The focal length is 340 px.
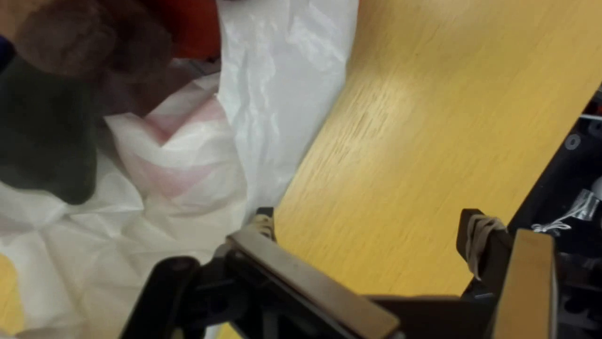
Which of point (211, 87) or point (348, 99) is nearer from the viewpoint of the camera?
point (211, 87)

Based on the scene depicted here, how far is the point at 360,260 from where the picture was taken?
0.292 meters

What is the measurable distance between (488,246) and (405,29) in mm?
160

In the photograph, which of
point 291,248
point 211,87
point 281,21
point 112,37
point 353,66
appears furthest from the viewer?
point 291,248

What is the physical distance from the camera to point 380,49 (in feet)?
0.777

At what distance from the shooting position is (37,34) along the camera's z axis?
3.74 inches

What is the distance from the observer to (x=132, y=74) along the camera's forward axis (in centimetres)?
12.7

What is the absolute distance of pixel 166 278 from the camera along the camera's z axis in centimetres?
9.5

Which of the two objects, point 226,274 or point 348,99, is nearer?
point 226,274

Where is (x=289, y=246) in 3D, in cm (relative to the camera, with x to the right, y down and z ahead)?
(-1.0, 6.0, 27.4)

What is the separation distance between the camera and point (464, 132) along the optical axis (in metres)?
0.271

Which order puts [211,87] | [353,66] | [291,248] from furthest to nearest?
[291,248] > [353,66] > [211,87]

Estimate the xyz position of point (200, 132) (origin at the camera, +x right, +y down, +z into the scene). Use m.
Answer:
(-0.049, -0.018, 0.165)

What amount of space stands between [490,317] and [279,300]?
53mm

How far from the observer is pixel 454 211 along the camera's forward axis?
0.969ft

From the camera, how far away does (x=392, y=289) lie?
0.310 metres

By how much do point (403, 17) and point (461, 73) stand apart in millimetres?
63

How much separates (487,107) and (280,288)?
247 millimetres

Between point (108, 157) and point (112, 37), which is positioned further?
point (108, 157)

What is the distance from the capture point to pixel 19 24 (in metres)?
0.095

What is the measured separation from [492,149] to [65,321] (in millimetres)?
325

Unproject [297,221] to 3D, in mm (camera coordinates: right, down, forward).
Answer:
(-4, 39, 268)

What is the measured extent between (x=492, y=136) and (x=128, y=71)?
0.265 m
